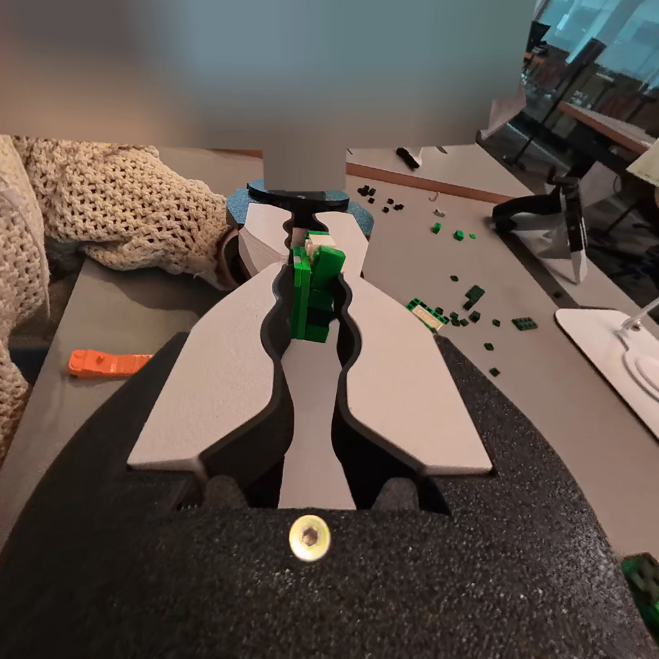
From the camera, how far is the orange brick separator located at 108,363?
232 mm
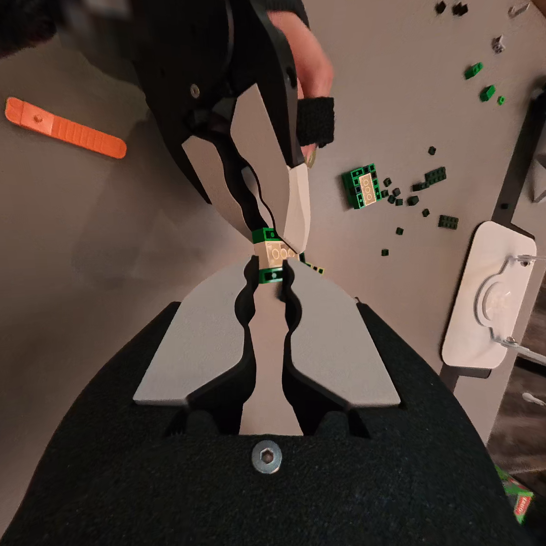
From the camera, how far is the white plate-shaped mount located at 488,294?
400 mm
